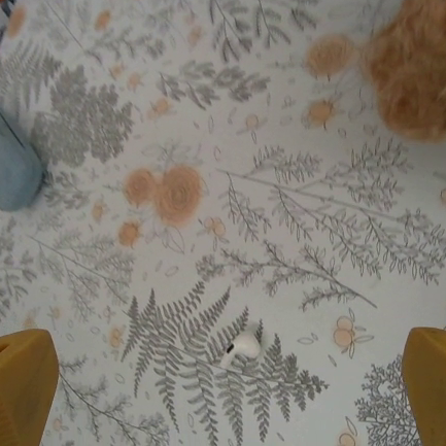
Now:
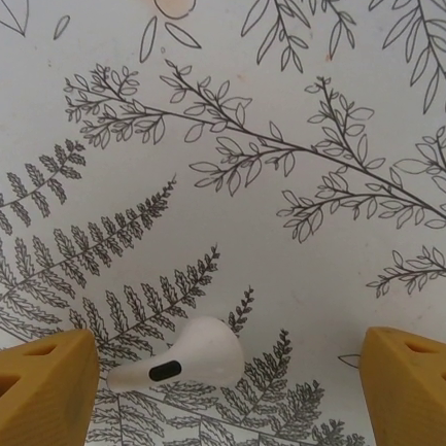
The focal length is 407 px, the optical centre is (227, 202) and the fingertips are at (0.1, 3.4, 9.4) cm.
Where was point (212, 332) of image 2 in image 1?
[246, 334]
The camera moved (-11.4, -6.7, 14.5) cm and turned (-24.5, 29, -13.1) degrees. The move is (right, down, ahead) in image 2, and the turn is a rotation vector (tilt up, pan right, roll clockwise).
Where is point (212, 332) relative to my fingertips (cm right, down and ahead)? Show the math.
Same point in image 1: (246, 334)
Lens distortion: small
Without the rotation = (246, 334) rotated by (24.5, -29, 13.1) degrees = (15, 133)
Parallax in y = 133 - 332 = -199 px
Pixels from centre = 133 - 202 = -69 px
Depth = (focal length · move down - pixels from centre · move ahead) / parallax = (407 · (-6.7) - (-69) · 14.5) / (-199) = (-2726.9 - (-1000.5)) / (-199) = -1726.4 / (-199) = 8.7 cm
Right of the camera = (x - centre x) · depth / focal length = (212 - 227) · 8.7 / 407 = -0.3 cm
Down from the camera = (y - centre y) · depth / focal length = (332 - 202) · 8.7 / 407 = 2.8 cm
Offset = (right, down, depth) - fingertips = (-0.3, 2.8, 8.7) - (0.1, 3.4, 9.4) = (-0.4, -0.6, -0.7) cm
Between the fingers? yes
